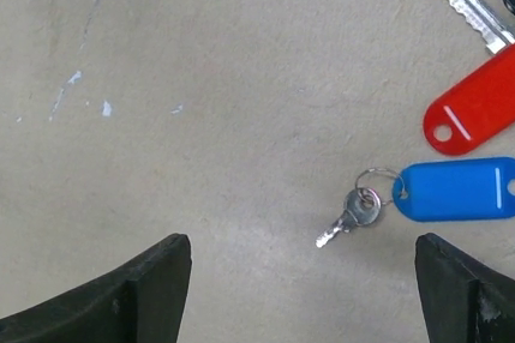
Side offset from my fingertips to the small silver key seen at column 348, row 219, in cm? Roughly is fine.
right: 2 centimeters
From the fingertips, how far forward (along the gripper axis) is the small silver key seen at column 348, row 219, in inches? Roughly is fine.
1 inch
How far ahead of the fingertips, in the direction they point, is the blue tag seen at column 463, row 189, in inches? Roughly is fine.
1 inch
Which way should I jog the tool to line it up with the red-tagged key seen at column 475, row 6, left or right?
right
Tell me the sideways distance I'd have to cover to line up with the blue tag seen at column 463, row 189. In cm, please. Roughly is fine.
right: 6 centimeters
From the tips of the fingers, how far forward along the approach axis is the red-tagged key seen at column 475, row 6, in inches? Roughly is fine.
3 inches
